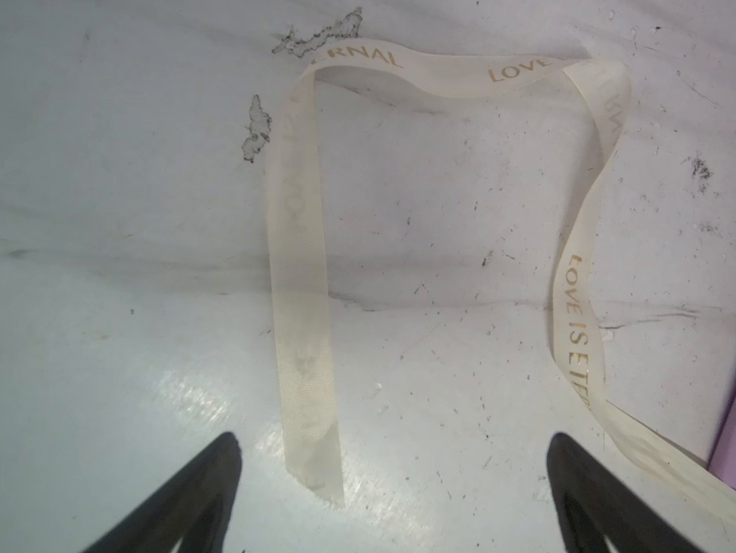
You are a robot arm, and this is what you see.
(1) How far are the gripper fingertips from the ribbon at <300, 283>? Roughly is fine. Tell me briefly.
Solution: About 9 centimetres straight-line.
